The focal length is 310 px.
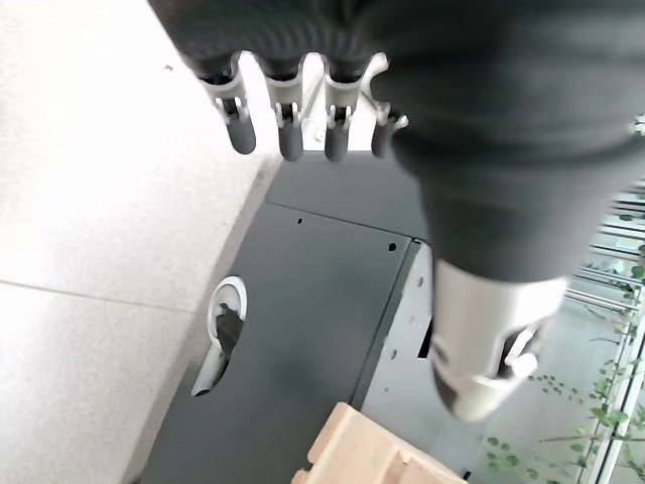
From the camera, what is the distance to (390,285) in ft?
1.188

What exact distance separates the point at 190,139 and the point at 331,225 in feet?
0.998

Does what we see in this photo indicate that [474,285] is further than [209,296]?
No

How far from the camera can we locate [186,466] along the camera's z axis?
45.7 centimetres

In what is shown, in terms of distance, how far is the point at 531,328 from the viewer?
69 millimetres

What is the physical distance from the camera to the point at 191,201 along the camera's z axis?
56.6cm

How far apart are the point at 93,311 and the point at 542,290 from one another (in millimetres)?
593

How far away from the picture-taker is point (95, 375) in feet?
1.636

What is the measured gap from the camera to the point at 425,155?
59 millimetres

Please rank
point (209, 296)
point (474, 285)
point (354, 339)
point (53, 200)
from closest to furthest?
point (474, 285), point (354, 339), point (53, 200), point (209, 296)

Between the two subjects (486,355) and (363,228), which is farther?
(363,228)

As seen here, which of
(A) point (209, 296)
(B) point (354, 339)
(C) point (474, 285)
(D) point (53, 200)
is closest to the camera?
(C) point (474, 285)

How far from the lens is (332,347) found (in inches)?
14.84

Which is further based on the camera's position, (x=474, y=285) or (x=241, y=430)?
(x=241, y=430)

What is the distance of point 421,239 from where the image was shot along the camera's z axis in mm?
363

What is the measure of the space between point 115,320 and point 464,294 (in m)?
0.585

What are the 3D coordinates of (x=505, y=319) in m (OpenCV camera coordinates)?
(0.037, 0.012, 0.068)

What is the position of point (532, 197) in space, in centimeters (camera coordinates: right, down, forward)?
(3.3, -1.0, 5.2)

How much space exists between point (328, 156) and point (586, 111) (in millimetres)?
153

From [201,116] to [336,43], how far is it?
22.53 inches

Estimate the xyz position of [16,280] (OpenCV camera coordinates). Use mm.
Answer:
(-424, 27, 423)

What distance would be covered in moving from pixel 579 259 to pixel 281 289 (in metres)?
0.434

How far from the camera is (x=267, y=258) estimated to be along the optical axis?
1.725ft
